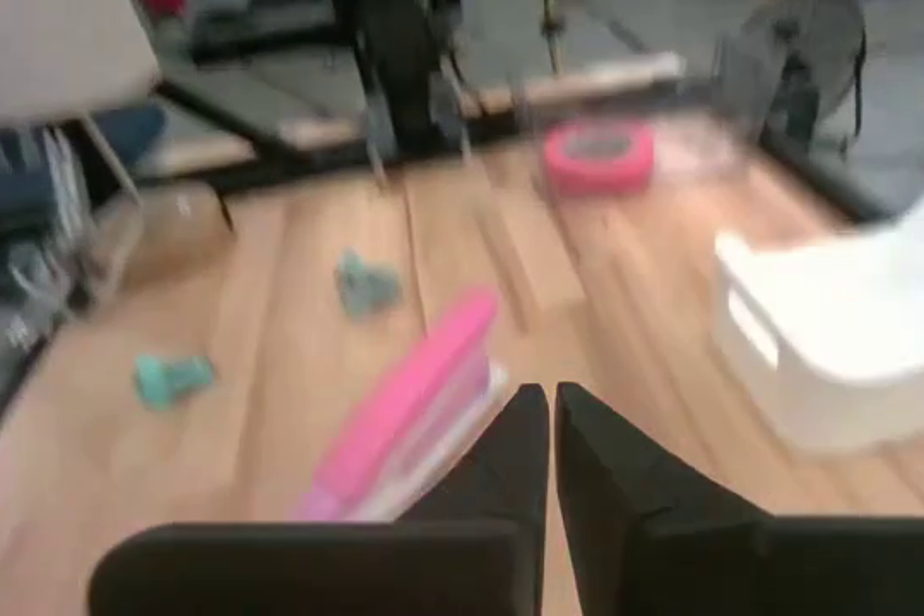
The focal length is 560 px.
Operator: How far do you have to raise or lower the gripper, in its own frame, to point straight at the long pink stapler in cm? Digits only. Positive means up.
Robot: -11.5
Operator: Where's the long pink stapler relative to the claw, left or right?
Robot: left
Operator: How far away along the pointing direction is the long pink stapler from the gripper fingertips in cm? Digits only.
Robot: 18.0
